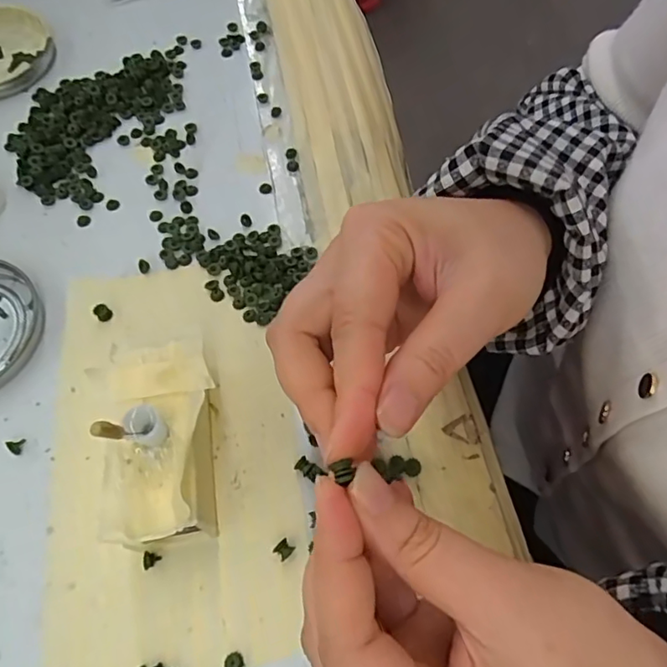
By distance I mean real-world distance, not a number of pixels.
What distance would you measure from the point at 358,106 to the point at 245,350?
0.175 m

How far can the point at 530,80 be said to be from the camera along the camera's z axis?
2002mm

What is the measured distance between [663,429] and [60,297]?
0.958 ft

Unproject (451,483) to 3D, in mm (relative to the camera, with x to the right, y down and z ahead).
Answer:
(55, 68, 251)

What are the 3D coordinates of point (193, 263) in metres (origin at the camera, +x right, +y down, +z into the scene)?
(-0.074, -0.038, 0.306)

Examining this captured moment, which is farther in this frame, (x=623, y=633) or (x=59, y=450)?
(x=59, y=450)

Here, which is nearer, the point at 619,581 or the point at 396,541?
the point at 396,541

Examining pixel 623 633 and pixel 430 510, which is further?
pixel 430 510

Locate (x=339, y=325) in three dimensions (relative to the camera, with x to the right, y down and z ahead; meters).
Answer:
(0.003, -0.003, 0.175)

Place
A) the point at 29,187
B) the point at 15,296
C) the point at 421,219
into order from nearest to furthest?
1. the point at 421,219
2. the point at 15,296
3. the point at 29,187

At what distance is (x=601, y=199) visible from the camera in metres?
0.241

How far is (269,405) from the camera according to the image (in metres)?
0.270

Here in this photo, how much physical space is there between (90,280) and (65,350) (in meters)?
0.041

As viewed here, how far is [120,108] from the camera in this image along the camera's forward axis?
1.167ft

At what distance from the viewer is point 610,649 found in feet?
0.484

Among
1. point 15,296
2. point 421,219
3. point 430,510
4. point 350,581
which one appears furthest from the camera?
point 15,296

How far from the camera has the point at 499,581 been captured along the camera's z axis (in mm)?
153

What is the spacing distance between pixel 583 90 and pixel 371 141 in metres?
0.133

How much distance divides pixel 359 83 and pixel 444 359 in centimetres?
24.9

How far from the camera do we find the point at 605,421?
244 mm

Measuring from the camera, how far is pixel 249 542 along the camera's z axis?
24.3cm

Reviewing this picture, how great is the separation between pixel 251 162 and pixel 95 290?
0.116 m

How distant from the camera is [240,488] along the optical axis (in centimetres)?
25.5
